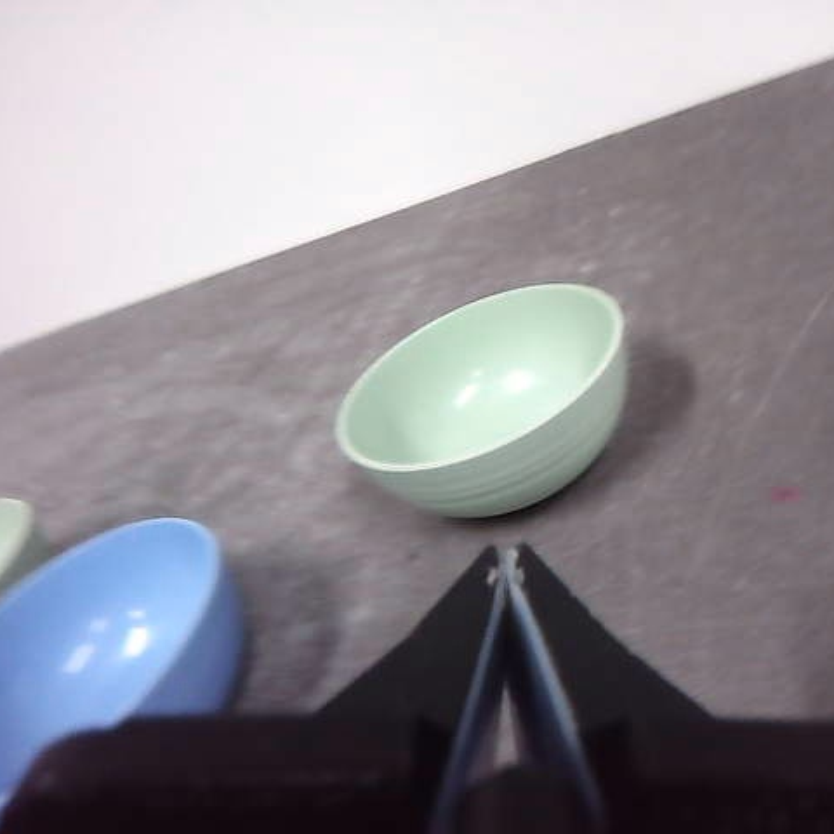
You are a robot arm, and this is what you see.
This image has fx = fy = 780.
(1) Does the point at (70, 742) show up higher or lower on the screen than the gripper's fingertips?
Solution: lower
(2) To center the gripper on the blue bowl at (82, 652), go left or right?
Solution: left
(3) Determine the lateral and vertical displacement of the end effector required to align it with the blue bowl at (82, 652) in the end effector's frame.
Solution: 19.3 cm to the left, 15.9 cm down
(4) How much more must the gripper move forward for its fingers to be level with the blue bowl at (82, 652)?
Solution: 18.1 cm
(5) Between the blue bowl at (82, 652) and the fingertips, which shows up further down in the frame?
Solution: the blue bowl at (82, 652)
